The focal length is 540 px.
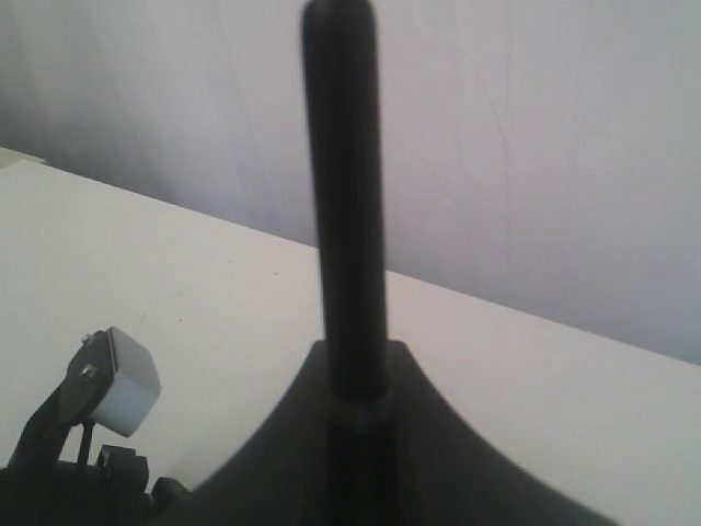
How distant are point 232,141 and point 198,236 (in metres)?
0.156

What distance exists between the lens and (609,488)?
301 mm

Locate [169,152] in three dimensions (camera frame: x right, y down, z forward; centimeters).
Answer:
(-26.0, -12.5, 78.3)

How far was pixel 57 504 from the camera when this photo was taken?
221 millimetres

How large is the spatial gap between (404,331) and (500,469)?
0.352m

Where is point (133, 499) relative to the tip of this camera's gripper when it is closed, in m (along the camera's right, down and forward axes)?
(-0.098, 0.082, 0.123)

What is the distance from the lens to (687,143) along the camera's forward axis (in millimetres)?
367

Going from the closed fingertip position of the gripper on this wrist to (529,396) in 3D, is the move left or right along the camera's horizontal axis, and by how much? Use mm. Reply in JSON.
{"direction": "right", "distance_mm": 117}

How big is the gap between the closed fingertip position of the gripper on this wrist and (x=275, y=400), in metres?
0.279

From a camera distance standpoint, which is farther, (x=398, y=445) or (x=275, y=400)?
(x=275, y=400)

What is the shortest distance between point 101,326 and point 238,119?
0.289 metres

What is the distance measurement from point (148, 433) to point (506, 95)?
362 mm

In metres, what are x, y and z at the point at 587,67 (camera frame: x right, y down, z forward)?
(0.165, -0.119, 0.377)

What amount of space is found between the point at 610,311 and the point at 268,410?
30.9 cm

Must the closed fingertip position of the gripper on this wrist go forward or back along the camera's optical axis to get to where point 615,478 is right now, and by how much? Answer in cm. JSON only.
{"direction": "forward", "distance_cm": 18.5}

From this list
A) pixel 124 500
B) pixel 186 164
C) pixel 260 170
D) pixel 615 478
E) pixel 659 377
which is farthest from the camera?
pixel 186 164

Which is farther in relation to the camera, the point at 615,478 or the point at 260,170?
the point at 260,170

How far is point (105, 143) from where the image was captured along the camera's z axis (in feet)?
2.910

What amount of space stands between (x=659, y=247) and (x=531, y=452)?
20.1 cm

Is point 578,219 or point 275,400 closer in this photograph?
point 275,400

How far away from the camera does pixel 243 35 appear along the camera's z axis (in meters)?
0.560

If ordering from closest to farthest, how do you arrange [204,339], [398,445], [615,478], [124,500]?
[398,445]
[124,500]
[615,478]
[204,339]

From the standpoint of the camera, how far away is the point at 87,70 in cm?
79.0

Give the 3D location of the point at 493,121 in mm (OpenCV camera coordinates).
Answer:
(118, -97, 444)

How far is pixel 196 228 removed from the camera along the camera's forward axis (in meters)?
0.587

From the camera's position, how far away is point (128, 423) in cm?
21.1

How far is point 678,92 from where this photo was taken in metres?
0.353
